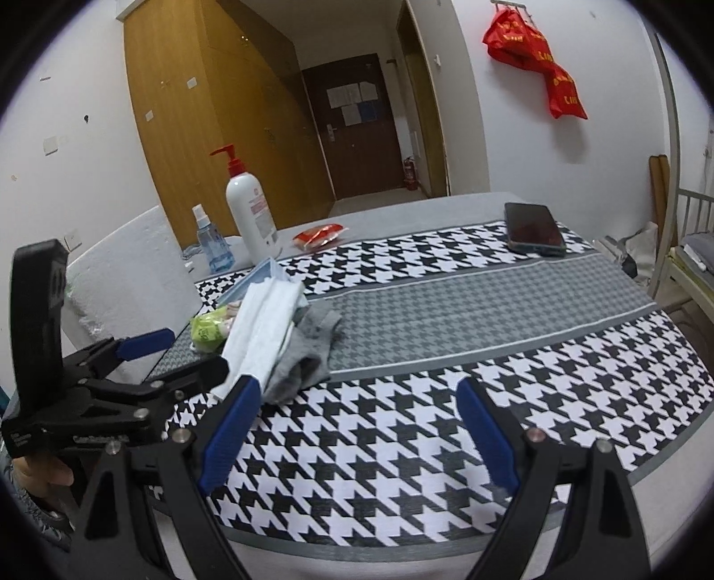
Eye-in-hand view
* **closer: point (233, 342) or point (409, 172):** Point (233, 342)
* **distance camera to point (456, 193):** 68.7 inches
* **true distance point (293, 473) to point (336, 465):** 1.1 inches
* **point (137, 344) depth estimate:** 6.7 inches
